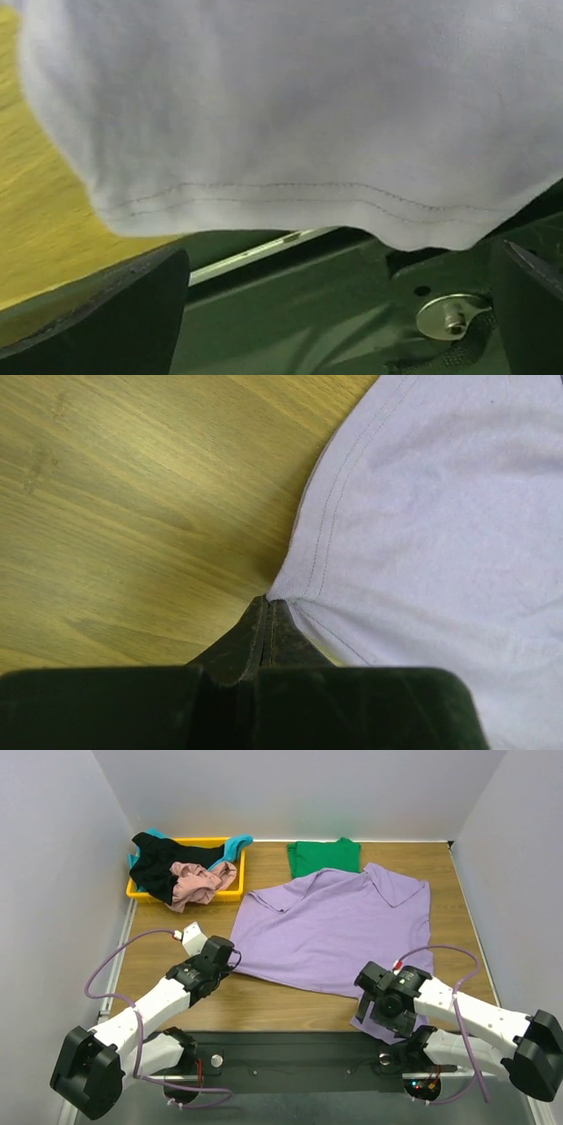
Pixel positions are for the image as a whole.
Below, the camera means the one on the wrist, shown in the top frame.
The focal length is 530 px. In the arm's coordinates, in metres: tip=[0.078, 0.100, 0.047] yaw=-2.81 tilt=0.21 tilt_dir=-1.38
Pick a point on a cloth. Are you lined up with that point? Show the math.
Cloth: pixel (368, 39)
Where the gripper would land: (337, 198)
Error right in the picture ≈ 0.010 m
Error up in the picture ≈ 0.054 m
Picture right, in the arm's axes = (cos(yaw), sin(yaw)) = (cos(-2.81), sin(-2.81)) = (-0.946, -0.326)
Picture up, in the arm's axes = (-sin(yaw), cos(yaw)) = (0.326, -0.946)
Move = error right · picture right + error up · picture up = 0.010 · (-0.946, -0.326) + 0.054 · (0.326, -0.946) = (0.008, -0.054) m
Goal = tip + move = (0.078, 0.100) + (0.008, -0.054) = (0.086, 0.046) m
Distance to move = √(0.008² + (-0.054)²) = 0.055 m
Lined up (within 0.02 m)? 0.055 ≥ 0.02, so no
